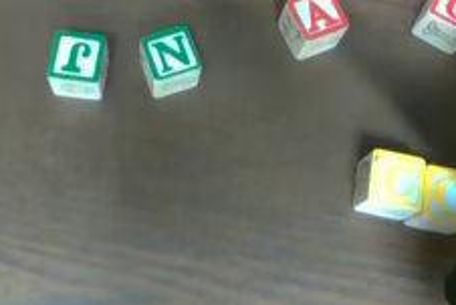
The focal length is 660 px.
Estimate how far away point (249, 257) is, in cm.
36.7
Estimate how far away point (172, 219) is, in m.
0.373
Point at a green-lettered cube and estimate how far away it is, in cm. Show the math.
Location: (81, 51)
Edges: (73, 97), (82, 33)
Size in pixels = √((82 − 73)² + (97 − 33)²) = 65 px
Physical size ≈ 3.8 cm
Depth = focal length × physical size / size in pixels = 660 × 3.8 / 65 = 38.6 cm
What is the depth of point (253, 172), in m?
0.385
